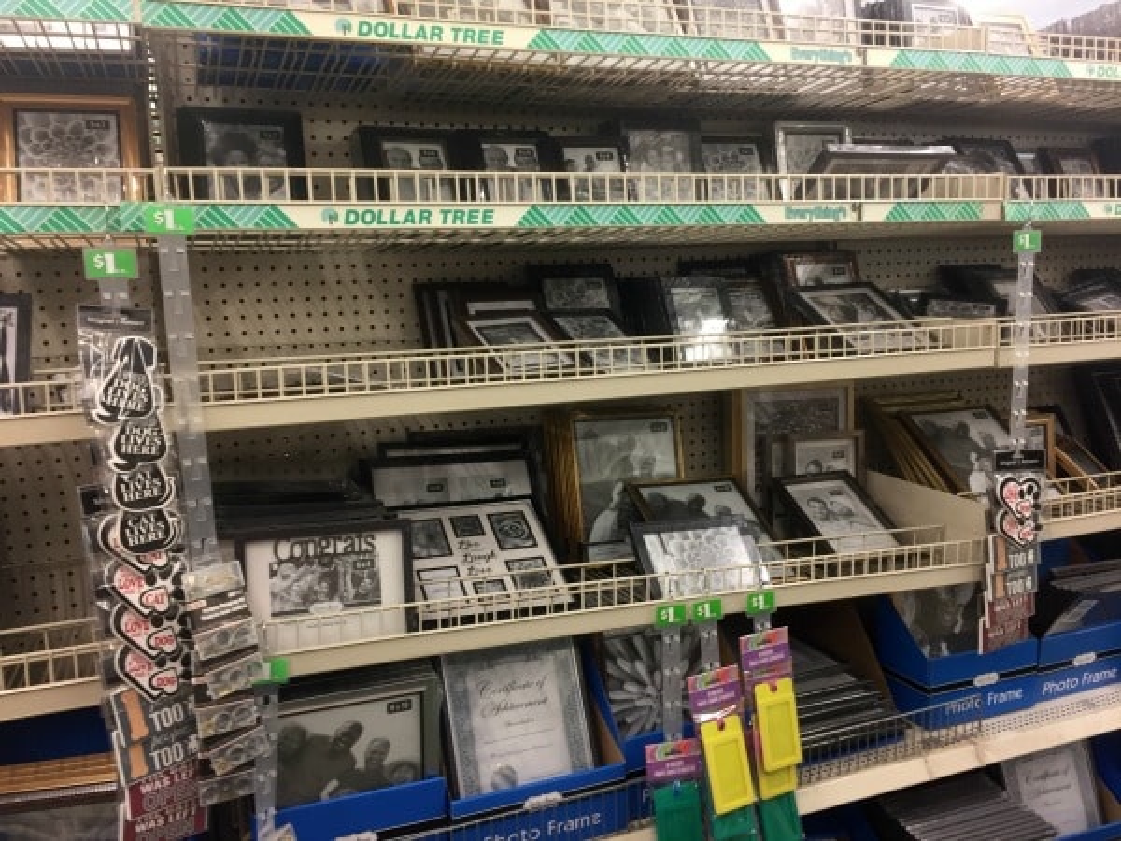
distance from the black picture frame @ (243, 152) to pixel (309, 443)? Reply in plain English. The distance is about 0.50 m.
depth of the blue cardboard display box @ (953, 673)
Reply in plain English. Around 2.04 m.
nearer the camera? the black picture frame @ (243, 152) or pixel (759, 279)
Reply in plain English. It looks like the black picture frame @ (243, 152) is nearer.
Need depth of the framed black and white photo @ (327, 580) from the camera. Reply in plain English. It's roughly 1.69 m from the lens.
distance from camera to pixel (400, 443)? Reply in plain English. Pixel (400, 443) sits about 1.99 m away.
